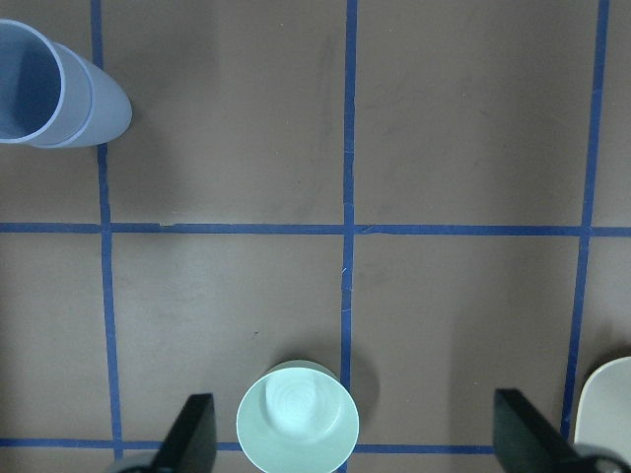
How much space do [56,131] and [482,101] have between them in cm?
36.6

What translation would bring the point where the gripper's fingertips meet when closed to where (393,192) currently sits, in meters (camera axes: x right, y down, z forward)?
(0.064, -0.101, 0.295)

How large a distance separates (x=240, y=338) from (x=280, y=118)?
22.9 centimetres

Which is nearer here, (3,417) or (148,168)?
(148,168)

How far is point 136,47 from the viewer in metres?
0.438

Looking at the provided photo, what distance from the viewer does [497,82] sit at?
0.438 metres

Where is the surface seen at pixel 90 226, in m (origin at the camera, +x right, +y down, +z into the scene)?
(-0.230, -0.011, 0.464)

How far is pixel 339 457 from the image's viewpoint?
453 mm

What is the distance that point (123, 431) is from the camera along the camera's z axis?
19.61 inches

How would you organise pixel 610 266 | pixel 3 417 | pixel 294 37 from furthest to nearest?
pixel 3 417, pixel 610 266, pixel 294 37

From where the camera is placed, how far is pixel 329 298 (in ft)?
1.550

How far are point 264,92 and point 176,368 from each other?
11.77 inches

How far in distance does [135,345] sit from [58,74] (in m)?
0.271

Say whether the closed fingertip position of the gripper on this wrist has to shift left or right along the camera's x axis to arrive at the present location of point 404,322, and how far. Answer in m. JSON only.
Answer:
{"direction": "right", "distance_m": 0.078}

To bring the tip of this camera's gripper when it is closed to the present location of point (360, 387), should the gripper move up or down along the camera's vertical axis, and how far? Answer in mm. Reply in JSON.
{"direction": "down", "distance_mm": 103}

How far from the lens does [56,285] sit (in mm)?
474

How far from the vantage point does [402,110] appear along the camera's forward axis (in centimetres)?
44.3

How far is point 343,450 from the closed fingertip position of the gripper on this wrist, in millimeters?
335

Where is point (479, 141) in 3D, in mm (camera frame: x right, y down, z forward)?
(158, -93, 446)

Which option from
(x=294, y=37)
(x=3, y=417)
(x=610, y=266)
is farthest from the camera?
(x=3, y=417)

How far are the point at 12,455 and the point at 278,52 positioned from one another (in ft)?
1.709

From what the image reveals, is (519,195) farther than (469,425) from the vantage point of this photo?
No

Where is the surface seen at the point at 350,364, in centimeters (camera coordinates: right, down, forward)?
(3.5, 13.4, 48.3)

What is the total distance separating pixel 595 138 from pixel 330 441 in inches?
15.91

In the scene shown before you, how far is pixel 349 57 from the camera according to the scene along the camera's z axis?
43.6cm

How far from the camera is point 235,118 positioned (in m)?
0.447
